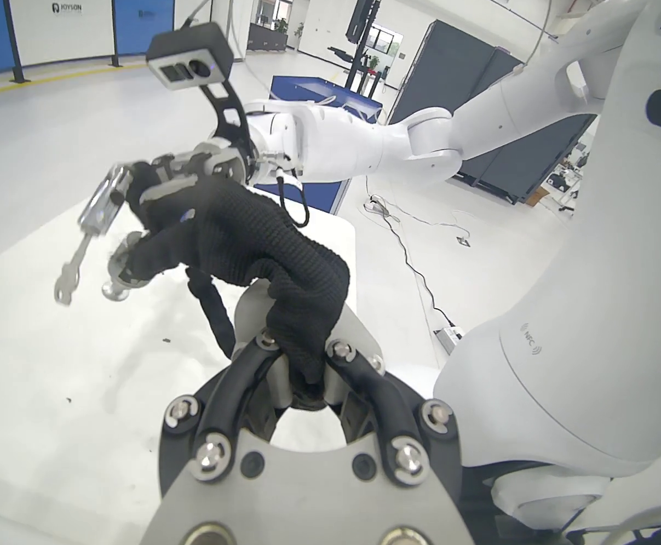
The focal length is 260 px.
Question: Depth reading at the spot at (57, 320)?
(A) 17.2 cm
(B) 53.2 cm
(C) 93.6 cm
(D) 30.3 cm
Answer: D

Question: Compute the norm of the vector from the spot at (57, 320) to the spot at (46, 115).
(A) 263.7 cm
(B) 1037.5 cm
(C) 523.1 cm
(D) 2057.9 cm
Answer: A

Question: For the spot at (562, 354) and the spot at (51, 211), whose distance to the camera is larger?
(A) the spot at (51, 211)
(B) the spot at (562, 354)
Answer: A

